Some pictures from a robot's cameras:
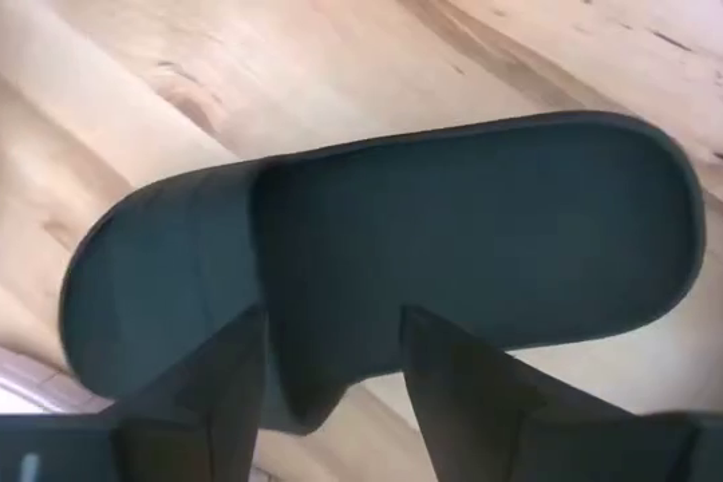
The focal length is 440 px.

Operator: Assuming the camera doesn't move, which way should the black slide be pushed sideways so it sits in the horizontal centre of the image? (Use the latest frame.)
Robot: left
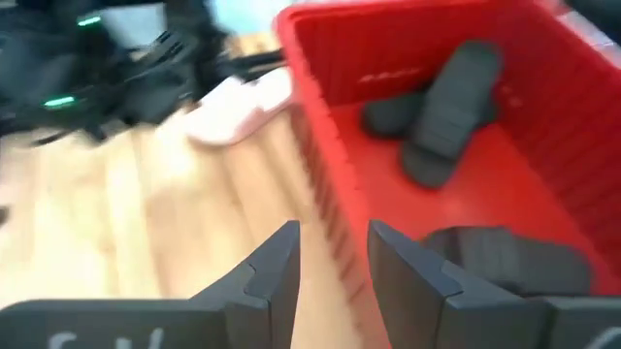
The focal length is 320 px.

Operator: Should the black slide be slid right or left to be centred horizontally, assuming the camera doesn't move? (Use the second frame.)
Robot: left
